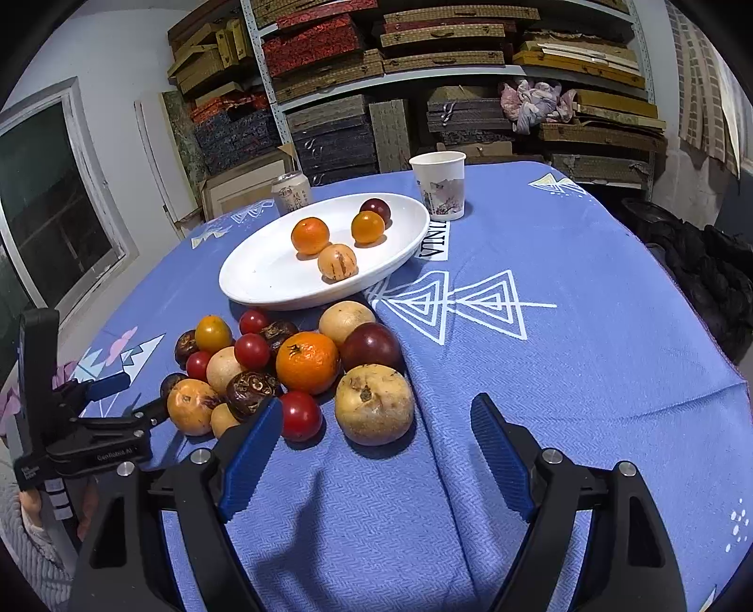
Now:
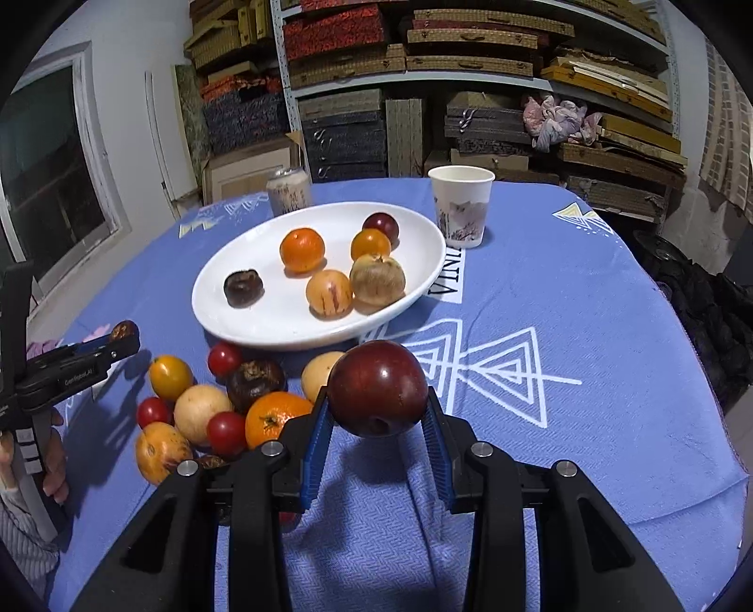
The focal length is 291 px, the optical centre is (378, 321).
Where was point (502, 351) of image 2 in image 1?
[484, 289]
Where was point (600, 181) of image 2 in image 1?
[583, 155]
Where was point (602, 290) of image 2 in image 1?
[573, 238]
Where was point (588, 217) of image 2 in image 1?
[562, 183]
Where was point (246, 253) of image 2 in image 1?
[261, 246]
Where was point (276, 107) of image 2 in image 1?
[265, 122]
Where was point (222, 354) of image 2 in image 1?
[252, 318]
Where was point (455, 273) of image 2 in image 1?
[441, 239]
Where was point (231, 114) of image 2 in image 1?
[222, 134]
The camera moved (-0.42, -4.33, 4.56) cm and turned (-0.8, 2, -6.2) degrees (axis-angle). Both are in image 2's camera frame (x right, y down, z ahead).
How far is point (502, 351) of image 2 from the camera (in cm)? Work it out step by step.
Same point in image 1: (484, 289)
Lens distortion: too large to triangulate
Estimated depth ≈ 19.6 cm
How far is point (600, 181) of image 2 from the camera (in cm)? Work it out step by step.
Same point in image 1: (583, 155)
Lens distortion: too large to triangulate
Estimated depth ≈ 84.7 cm
